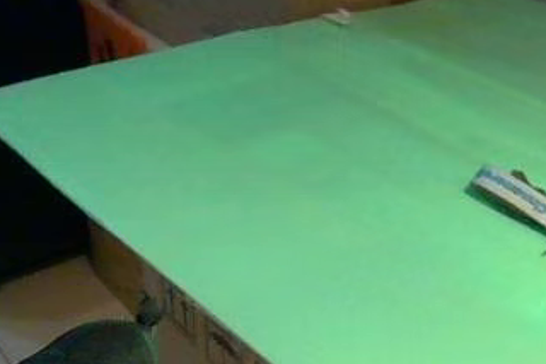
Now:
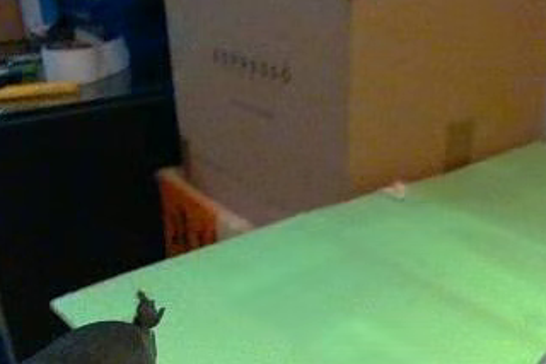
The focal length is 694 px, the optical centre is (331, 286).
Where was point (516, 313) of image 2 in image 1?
[456, 135]
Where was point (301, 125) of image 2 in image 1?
out of view
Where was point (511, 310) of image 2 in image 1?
[451, 132]
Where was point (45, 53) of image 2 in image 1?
out of view
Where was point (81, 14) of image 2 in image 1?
out of view
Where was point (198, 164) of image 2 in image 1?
out of view
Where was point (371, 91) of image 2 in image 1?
out of view
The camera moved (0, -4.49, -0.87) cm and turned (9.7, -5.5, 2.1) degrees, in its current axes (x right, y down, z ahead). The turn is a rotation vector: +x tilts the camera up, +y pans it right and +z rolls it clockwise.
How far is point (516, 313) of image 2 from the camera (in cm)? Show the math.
Same point in image 1: (456, 135)
Lens distortion: small
Corrected for the turn = (456, 135) rotated by (-9.7, 5.5, -2.1) degrees = (519, 247)
Shift in y = 247 - 313 = -66 px
Pixels from centre = 247 - 286 = -39 px
Depth = (focal length · move down - pixels from centre · move ahead) / shift = (694 · (-4.49) - (-39) · (-0.87)) / (-66) = (-3116.06 - 33.93) / (-66) = -3149.99 / (-66) = 47.7 cm
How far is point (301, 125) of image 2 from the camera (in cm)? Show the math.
Same point in image 1: out of view, so can't triangulate
Depth ≈ 68.8 cm
